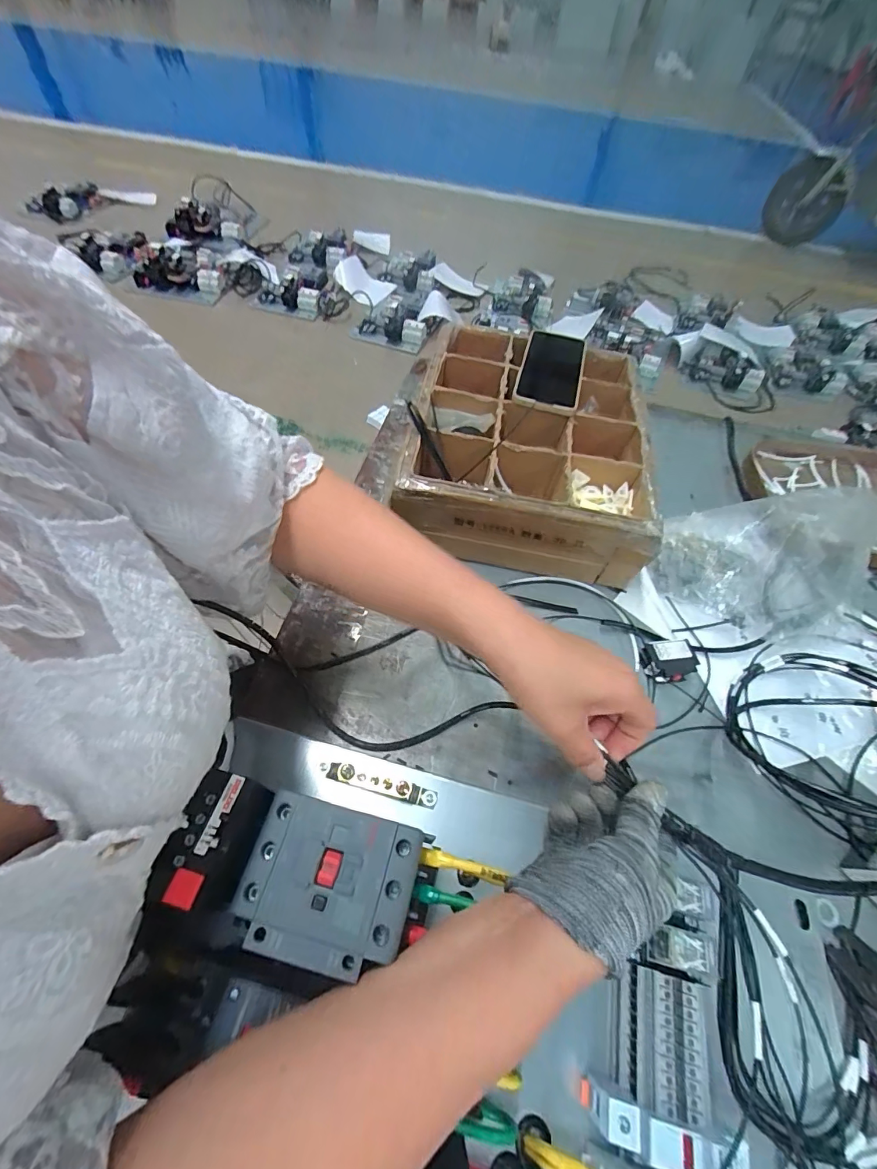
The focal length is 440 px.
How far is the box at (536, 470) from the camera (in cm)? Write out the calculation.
Edges: (395, 482), (661, 533)
Real span ~ 34.3 cm
Apparent span = sqrt((661 - 395)**2 + (533 - 482)**2) = 271 px
Distance = focal length * real span / apparent span = 440 * 34.3 / 271 = 55.7 cm
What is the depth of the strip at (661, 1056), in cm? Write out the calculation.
Edges: (656, 969), (663, 1119)
Real span ~ 9.4 cm
Apparent span = sqrt((663 - 656)**2 + (1119 - 969)**2) = 150 px
Distance = focal length * real span / apparent span = 440 * 9.4 / 150 = 27.6 cm
